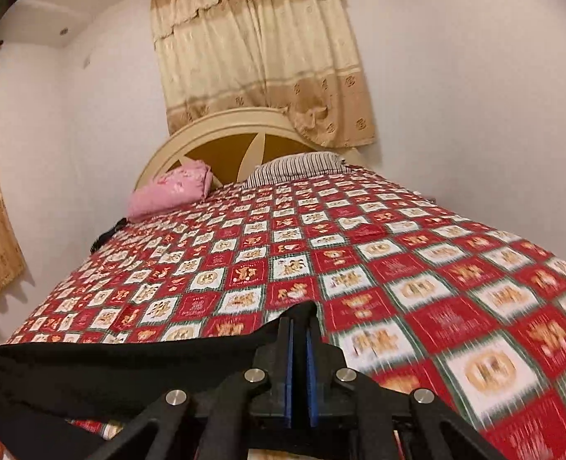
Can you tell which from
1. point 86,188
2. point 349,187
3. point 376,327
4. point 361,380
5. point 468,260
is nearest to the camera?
point 361,380

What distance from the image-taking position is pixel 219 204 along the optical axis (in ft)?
4.226

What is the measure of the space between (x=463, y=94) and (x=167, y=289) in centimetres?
191.4

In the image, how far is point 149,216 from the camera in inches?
58.12

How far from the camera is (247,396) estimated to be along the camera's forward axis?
64 millimetres

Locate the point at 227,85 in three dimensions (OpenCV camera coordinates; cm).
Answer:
(-41.8, -107.7, 163.0)

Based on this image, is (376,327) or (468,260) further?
(468,260)

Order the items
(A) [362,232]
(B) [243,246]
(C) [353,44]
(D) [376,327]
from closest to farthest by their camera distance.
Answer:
(D) [376,327]
(A) [362,232]
(B) [243,246]
(C) [353,44]

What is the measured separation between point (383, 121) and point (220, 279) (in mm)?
1698

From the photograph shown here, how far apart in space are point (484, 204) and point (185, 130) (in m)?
2.171

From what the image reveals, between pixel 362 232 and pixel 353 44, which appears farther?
pixel 353 44

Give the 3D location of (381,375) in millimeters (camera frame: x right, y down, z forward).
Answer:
(89, 130, 189)

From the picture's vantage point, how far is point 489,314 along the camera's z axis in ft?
0.683

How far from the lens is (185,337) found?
0.352 metres

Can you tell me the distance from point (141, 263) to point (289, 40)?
174.5 cm

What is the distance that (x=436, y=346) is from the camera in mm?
201

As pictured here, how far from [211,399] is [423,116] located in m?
2.121

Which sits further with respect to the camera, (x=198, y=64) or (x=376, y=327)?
(x=198, y=64)

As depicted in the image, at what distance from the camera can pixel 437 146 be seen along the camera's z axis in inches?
65.59

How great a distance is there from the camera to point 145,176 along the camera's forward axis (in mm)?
1808

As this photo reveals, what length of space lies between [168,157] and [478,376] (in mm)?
2052

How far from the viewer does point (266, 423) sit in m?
0.058

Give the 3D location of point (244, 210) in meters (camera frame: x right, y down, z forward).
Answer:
(-0.157, -0.082, 1.039)
